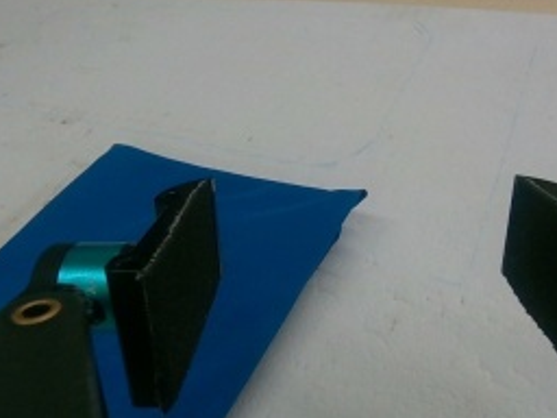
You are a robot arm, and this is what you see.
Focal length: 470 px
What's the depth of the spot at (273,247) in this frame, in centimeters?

22.8 cm

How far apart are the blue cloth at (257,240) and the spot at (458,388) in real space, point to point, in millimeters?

112 mm

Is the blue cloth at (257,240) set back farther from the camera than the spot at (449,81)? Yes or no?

no

